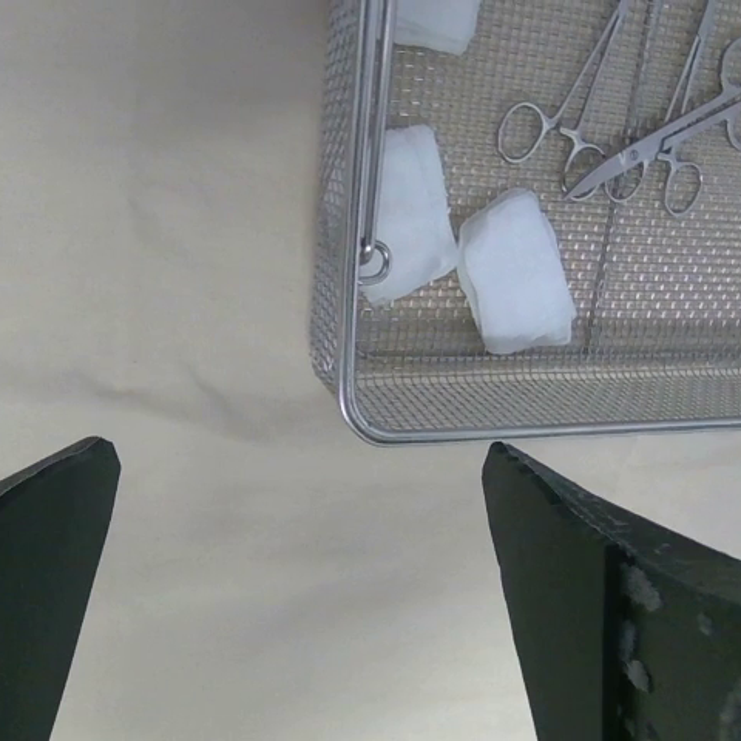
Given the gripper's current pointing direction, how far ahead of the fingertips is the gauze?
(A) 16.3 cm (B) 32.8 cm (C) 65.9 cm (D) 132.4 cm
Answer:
A
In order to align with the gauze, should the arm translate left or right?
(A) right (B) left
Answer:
A
